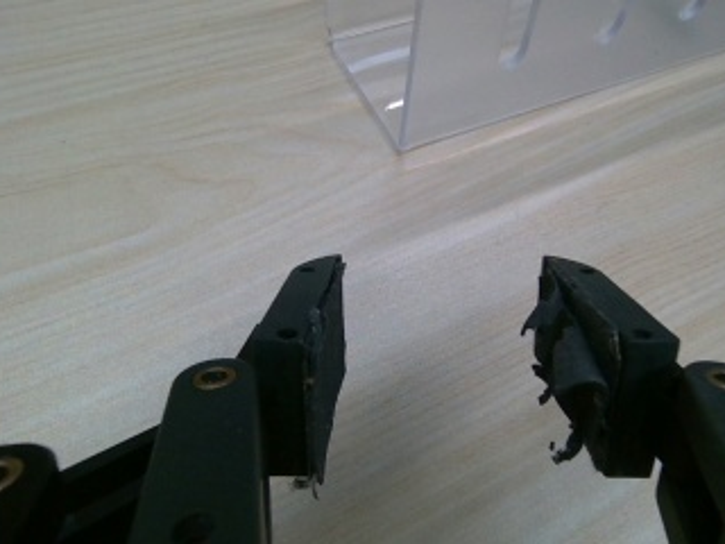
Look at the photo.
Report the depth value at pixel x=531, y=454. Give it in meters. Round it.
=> The depth is 0.12 meters.
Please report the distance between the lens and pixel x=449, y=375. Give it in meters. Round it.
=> About 0.13 meters from the camera.
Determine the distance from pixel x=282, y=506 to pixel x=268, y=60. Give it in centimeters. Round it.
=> About 16 centimeters.
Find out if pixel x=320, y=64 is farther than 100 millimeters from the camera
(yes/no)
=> Yes.
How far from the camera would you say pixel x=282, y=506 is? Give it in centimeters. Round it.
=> I'd say 11 centimeters.
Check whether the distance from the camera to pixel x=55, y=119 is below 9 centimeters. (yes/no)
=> No.
